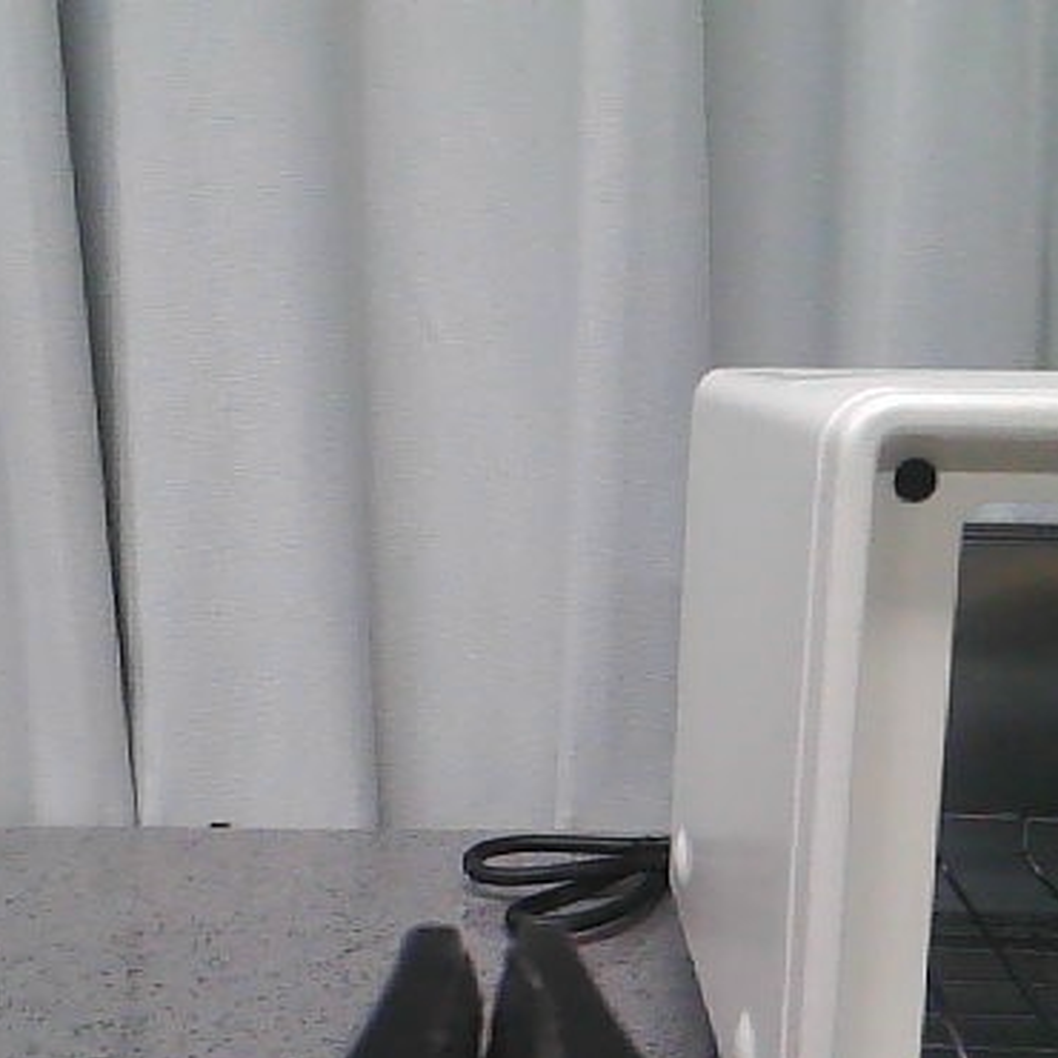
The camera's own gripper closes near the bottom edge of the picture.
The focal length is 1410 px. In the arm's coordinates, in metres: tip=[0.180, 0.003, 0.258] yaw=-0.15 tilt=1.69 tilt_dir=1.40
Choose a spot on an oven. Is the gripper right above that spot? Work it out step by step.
Oven: pixel (1036, 850)
Going straight down, the gripper lands: below the picture
Gap right in the picture ~ 0.163 m
Gap up in the picture ~ 0.289 m
Picture right, in the arm's axes = (cos(yaw), sin(yaw)) = (cos(-0.15), sin(-0.15)) = (0.989, -0.149)
Picture up, in the arm's axes = (-sin(yaw), cos(yaw)) = (0.149, 0.989)
Move = gap right * picture right + gap up * picture up = 0.163 * (0.989, -0.149) + 0.289 * (0.149, 0.989) = (0.204, 0.262) m
Target = tip + move = (0.180, 0.003) + (0.204, 0.262) = (0.384, 0.265) m
Length of the move = sqrt(0.204**2 + 0.262**2) = 0.332 m
Lined up (within 0.02 m)? 0.332 >= 0.02, so no
